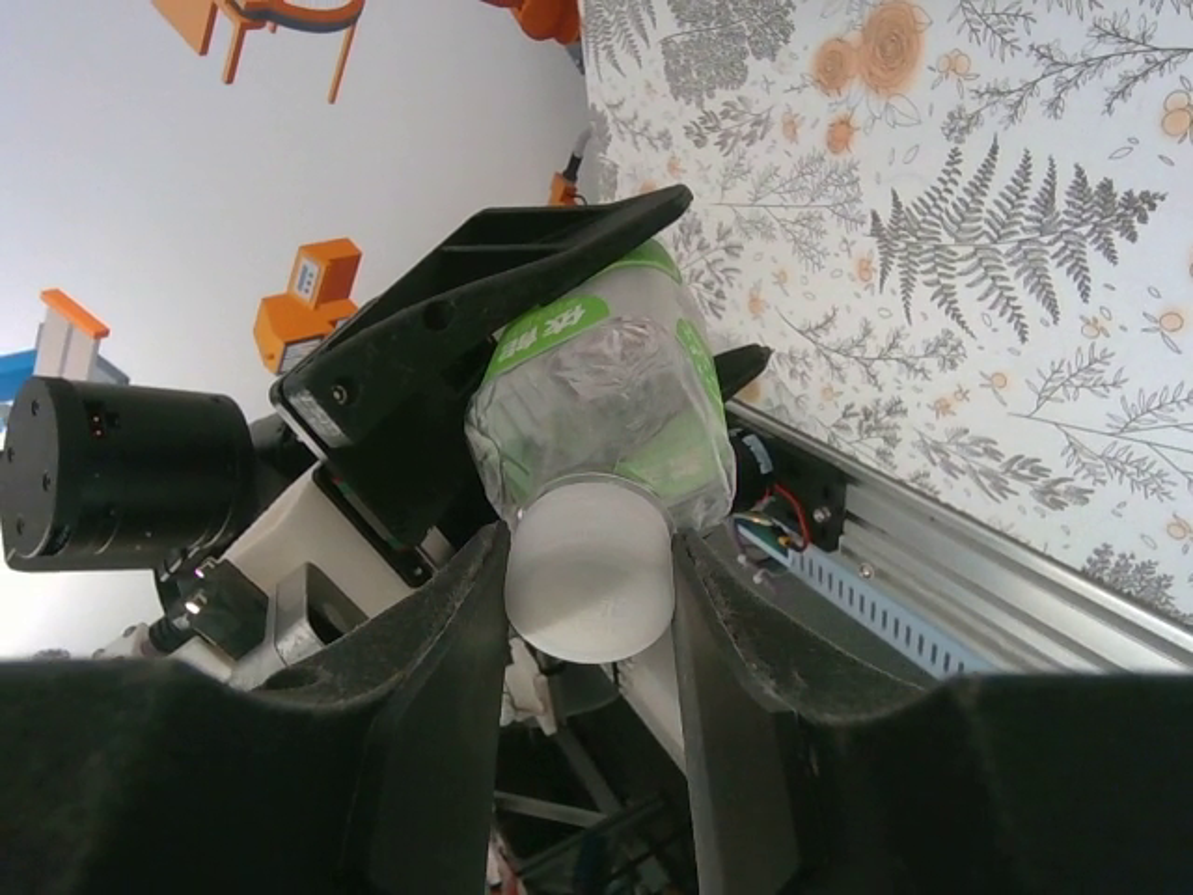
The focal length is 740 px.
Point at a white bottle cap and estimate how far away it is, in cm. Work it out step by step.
Location: (588, 569)
Opposite edges: (589, 478), (589, 662)
Size in the image = 662 - 478 = 184 px
Real size ≈ 3.6 cm
Depth = focal length * real size / size in the image = 740 * 3.6 / 184 = 14.5 cm
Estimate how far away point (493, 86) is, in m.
0.719
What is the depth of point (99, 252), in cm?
61.5
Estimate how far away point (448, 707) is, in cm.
8.3
